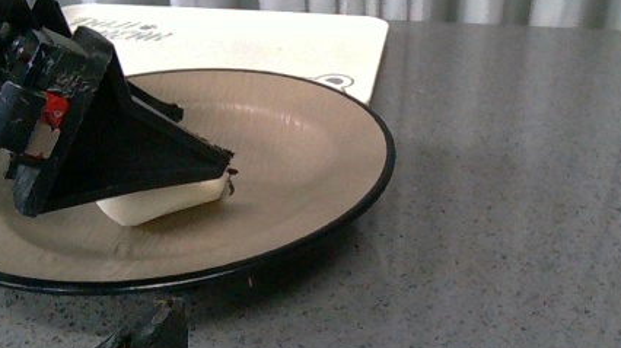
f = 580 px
Q: fingers to the tan plate near (x=315, y=153) how far
(A) 16.3 cm
(B) 23.3 cm
A: (B)
